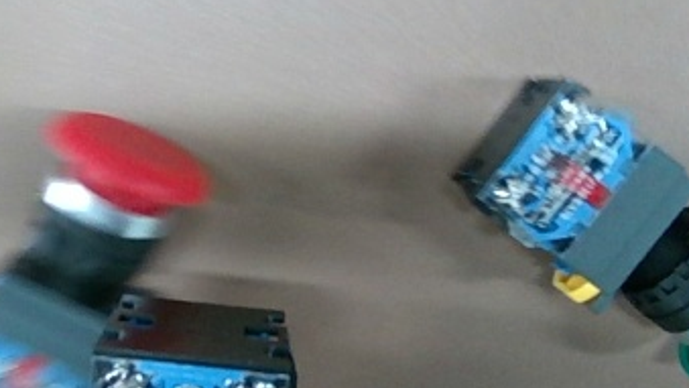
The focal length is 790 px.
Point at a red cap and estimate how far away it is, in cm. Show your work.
Pixel: (143, 173)
Edge pixels: (48, 126), (200, 202)
Span in pixels = sqrt((200 - 48)^2 + (202 - 126)^2) = 170 px
Real span ≈ 3.9 cm
Distance from the camera = focal length * real span / span in pixels = 790 * 3.9 / 170 = 18.1 cm
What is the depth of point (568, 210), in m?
0.176
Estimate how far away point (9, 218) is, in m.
0.207
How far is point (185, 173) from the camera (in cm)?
18.2
